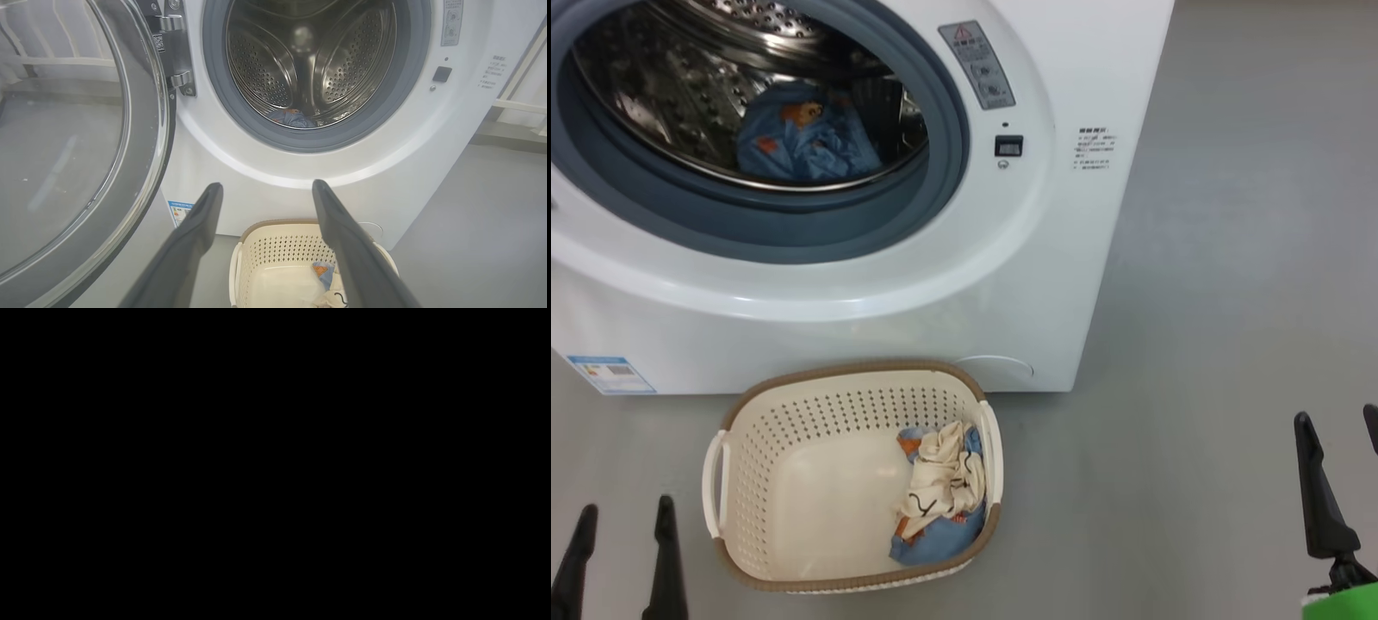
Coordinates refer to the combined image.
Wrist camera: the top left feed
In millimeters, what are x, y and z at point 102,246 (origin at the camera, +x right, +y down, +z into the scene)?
(-162, 77, 186)

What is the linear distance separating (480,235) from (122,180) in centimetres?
96.9

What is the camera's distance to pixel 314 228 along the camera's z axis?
0.481 metres

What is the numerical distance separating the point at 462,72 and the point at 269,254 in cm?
51.8

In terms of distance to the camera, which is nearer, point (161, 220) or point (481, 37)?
point (481, 37)

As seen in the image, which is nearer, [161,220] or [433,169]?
[433,169]

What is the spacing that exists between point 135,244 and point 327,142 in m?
0.563

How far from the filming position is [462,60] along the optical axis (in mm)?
299

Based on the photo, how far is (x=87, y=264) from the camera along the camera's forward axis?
170 mm

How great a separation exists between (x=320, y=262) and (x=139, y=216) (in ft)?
1.490

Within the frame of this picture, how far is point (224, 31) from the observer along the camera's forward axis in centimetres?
30.4

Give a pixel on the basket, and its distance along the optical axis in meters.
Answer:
(277, 256), 0.519 meters

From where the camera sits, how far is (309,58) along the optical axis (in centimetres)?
63.7

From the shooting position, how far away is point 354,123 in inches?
15.12

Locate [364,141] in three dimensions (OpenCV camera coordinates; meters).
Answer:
(0.169, -0.043, 0.393)

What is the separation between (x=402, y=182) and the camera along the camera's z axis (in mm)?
418

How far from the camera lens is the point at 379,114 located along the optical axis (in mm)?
359
